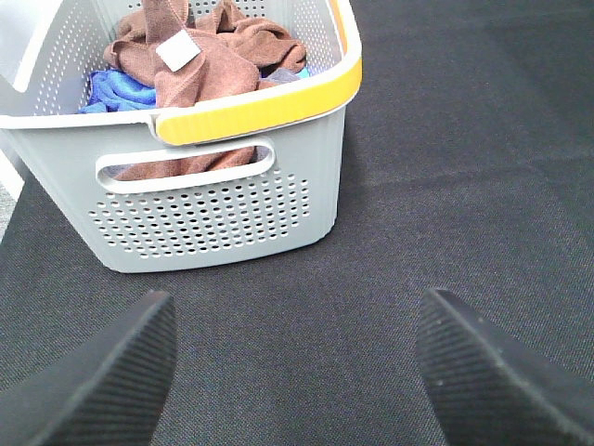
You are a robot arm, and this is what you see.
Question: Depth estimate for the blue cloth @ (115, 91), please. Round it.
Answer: I'd estimate 48 centimetres.

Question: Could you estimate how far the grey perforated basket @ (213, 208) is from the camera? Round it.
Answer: Looks like 36 centimetres.

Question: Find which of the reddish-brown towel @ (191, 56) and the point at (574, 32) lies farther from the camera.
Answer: Looks like the point at (574, 32).

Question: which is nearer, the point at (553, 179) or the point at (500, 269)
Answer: The point at (500, 269) is nearer the lens.

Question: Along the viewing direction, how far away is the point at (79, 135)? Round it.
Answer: 29 centimetres or so.

